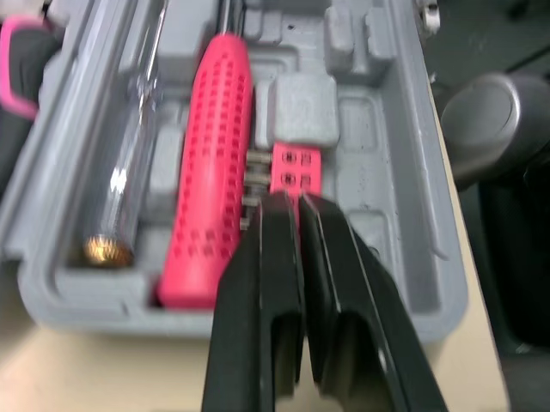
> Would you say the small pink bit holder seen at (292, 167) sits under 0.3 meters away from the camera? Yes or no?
Yes
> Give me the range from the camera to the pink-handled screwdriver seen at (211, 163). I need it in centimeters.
Approximately 11 centimeters
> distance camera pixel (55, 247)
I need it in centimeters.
Approximately 9 centimeters
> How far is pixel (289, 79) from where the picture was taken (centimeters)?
Approximately 12 centimeters
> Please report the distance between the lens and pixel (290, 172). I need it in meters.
Approximately 0.11 meters
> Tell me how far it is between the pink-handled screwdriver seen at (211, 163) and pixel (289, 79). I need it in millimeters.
Approximately 42 millimeters
